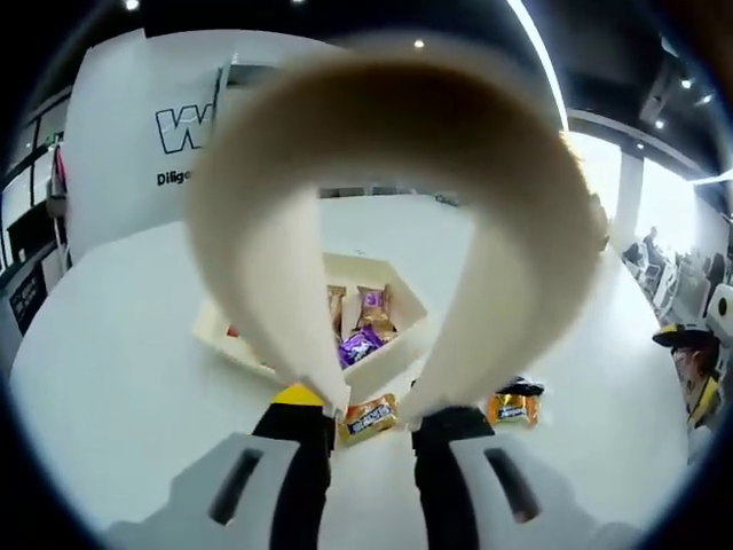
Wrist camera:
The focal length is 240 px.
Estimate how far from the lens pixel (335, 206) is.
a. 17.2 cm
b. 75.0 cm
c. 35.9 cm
b.
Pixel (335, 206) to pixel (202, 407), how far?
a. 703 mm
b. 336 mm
a.
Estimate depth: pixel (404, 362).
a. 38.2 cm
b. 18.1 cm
b.
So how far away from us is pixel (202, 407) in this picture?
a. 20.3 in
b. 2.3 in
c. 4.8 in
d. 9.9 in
c.
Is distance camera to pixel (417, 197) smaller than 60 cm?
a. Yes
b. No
b.
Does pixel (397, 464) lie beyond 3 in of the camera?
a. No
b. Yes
b.
